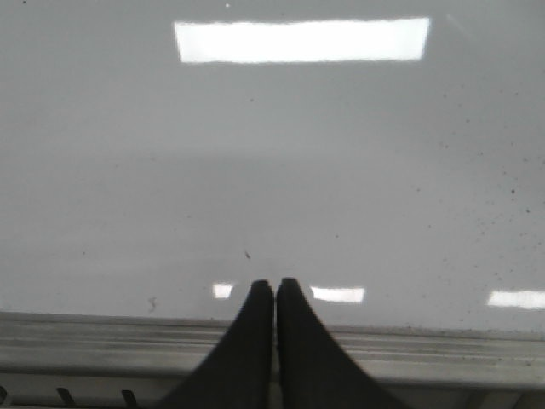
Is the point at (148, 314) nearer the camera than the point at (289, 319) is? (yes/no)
No.

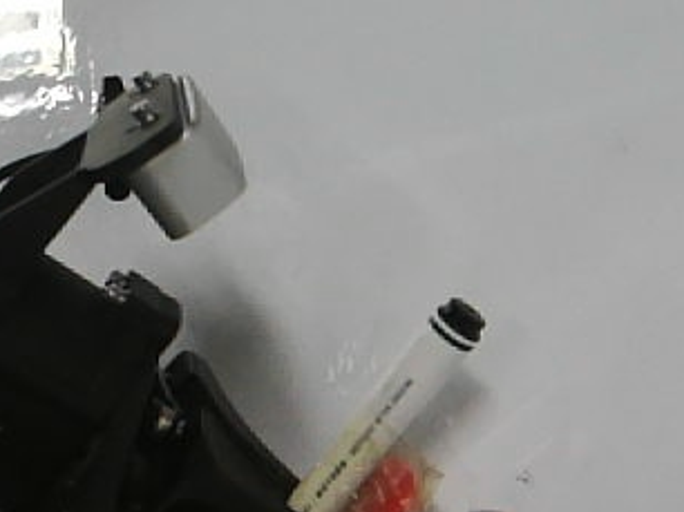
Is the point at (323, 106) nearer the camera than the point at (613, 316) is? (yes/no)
No.

